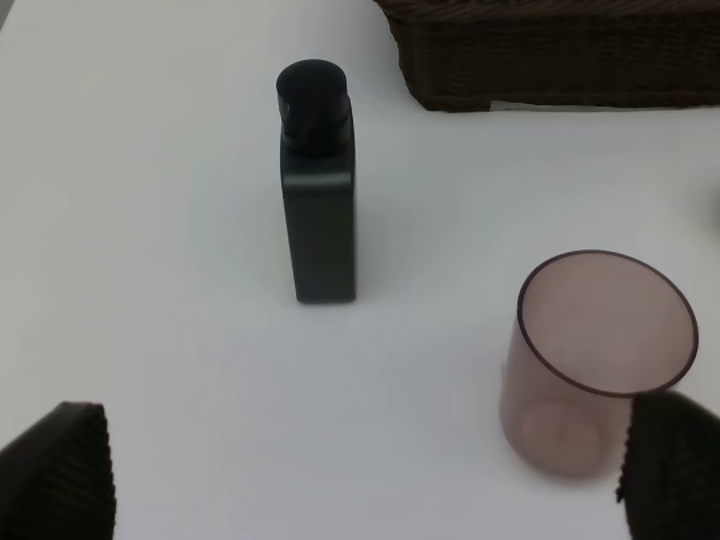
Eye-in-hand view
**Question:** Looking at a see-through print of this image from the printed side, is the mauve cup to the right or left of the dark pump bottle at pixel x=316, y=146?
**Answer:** right

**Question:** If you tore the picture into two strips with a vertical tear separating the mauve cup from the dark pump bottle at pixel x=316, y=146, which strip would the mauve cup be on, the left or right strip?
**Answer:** right

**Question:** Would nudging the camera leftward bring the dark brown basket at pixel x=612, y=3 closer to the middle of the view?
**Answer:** no

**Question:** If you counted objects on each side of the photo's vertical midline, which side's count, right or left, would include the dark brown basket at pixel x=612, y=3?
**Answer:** right

